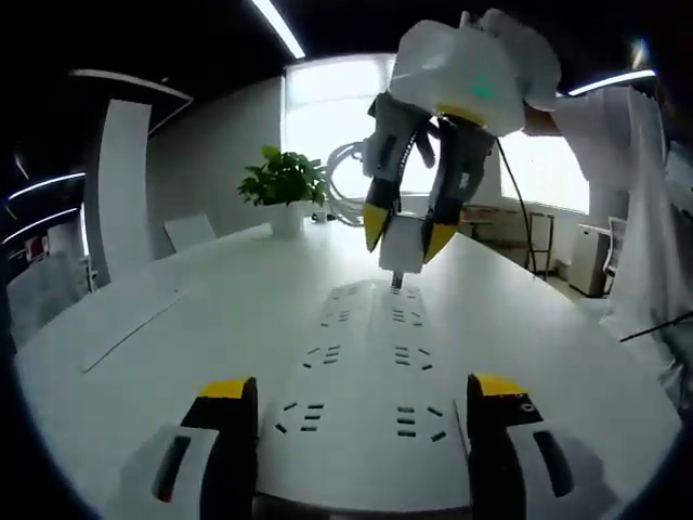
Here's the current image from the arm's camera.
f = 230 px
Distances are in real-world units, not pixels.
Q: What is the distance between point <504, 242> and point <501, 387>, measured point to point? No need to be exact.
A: 2.7 meters.
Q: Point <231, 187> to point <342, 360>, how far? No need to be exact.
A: 2.8 meters.
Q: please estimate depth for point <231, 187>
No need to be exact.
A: 2.3 meters.
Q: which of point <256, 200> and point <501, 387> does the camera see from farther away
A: Point <256, 200>.
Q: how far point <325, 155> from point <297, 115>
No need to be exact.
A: 0.6 meters.
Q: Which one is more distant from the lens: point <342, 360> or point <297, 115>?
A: Point <297, 115>.
